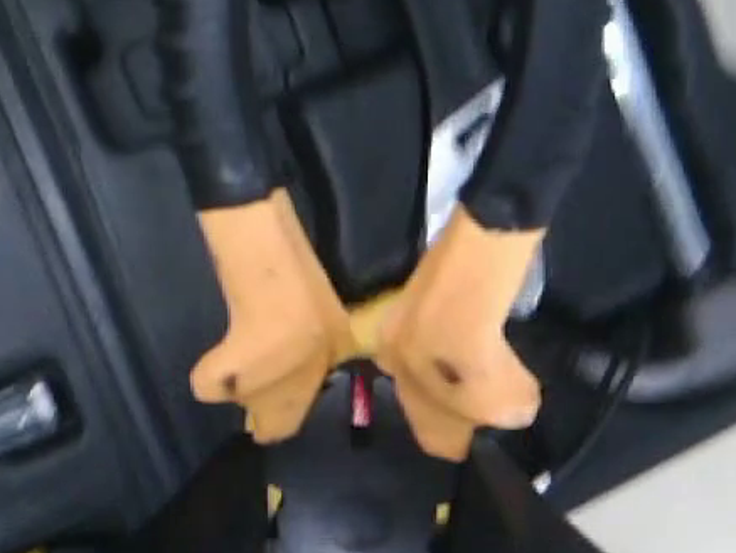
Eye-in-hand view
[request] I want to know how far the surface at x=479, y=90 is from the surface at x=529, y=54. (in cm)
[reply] approx 14.3 cm
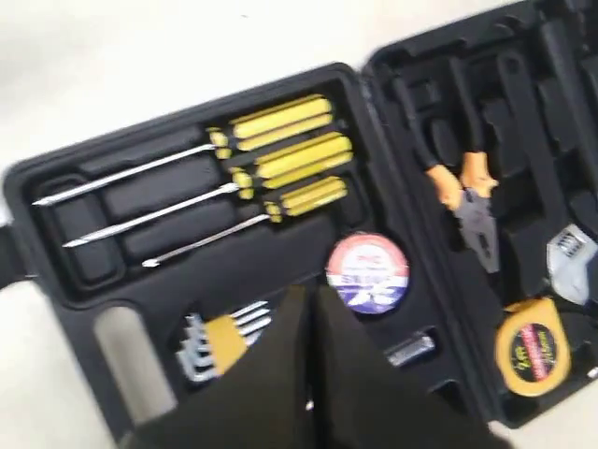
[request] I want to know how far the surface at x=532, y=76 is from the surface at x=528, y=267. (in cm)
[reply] approx 14.2 cm
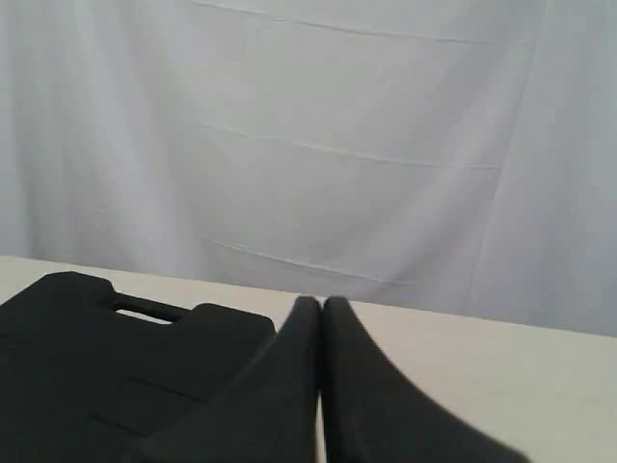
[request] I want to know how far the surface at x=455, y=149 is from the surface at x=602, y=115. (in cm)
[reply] approx 27.0 cm
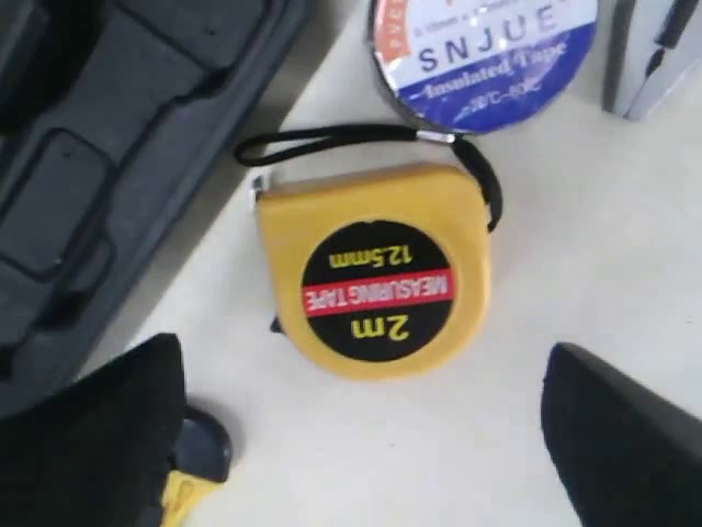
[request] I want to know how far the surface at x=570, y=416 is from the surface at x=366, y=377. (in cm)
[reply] approx 6.2 cm
